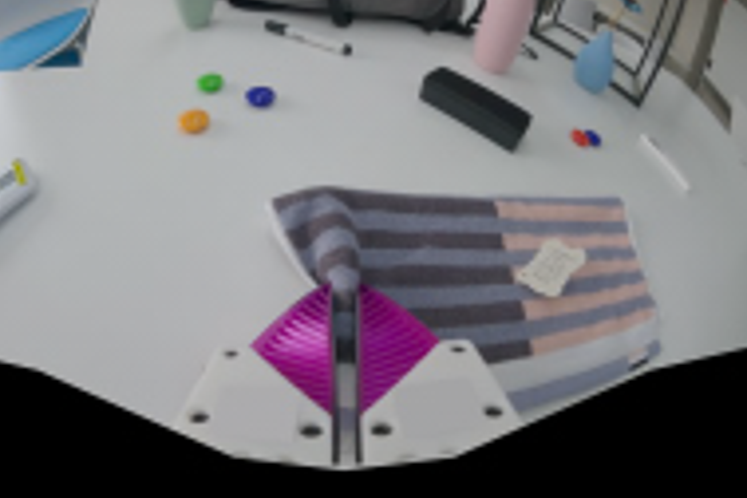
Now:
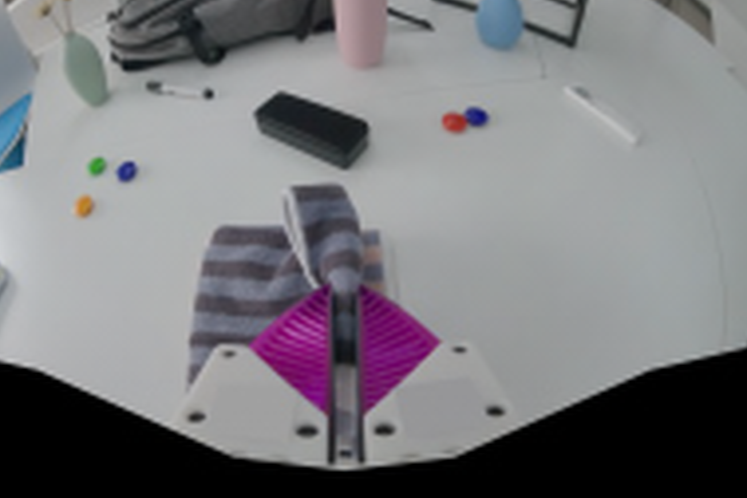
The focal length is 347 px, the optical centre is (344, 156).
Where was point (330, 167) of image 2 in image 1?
[495, 148]
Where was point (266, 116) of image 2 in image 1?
[438, 84]
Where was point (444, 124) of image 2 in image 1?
[572, 137]
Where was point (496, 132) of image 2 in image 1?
[606, 154]
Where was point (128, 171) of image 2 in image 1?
[259, 98]
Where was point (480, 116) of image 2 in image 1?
[595, 138]
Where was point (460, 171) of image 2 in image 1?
[590, 178]
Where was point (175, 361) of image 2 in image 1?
hidden
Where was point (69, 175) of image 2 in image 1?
[162, 85]
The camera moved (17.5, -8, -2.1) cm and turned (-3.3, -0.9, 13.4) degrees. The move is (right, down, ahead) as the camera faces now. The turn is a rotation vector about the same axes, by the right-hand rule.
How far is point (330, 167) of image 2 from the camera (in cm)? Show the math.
Match in image 1: (495, 148)
Lens distortion: too large to triangulate
Depth: about 36.9 cm
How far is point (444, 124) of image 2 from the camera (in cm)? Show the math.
Match in image 1: (572, 137)
Lens distortion: too large to triangulate
Depth: about 40.1 cm
